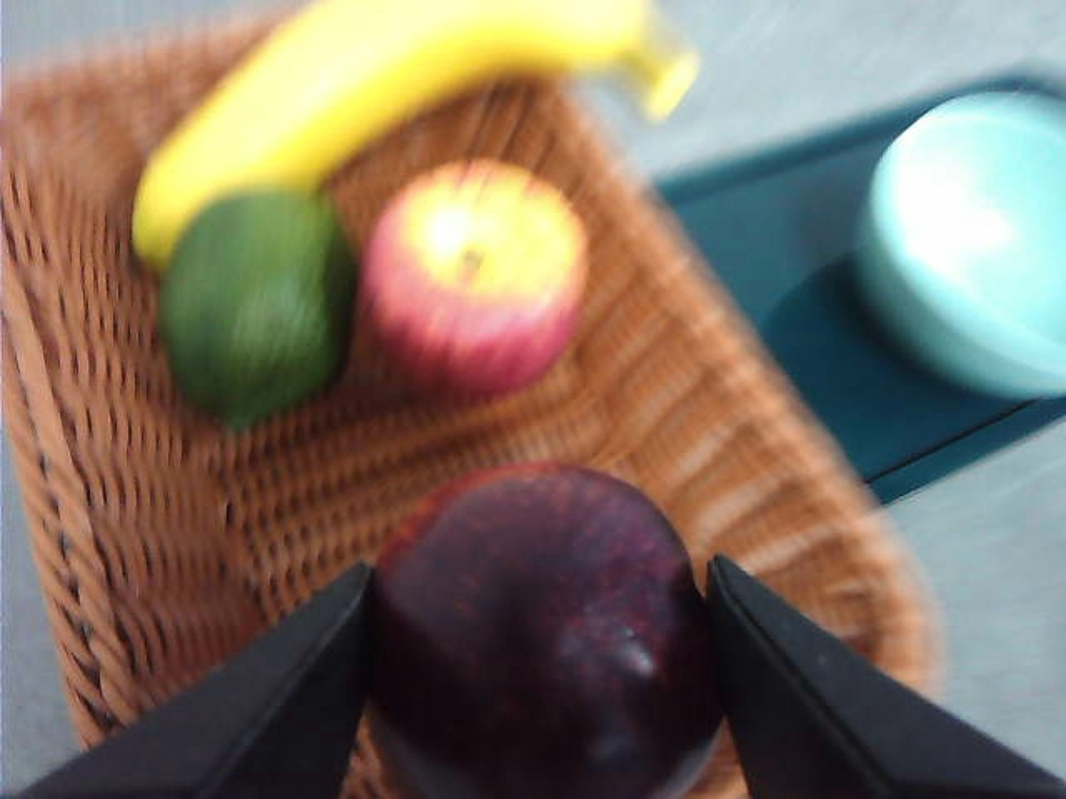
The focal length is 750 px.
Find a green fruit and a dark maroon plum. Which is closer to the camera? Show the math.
Green fruit: at (255, 300), depth ~ 22.2 cm
Dark maroon plum: at (543, 641), depth ~ 9.8 cm
Compare the depths: 9.8 < 22.2
Answer: dark maroon plum
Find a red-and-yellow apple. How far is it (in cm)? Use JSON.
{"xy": [475, 275], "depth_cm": 21.8}
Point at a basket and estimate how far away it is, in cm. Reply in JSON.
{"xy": [715, 435], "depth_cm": 23.3}
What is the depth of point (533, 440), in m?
0.27
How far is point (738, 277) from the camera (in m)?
0.32
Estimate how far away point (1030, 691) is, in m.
0.26
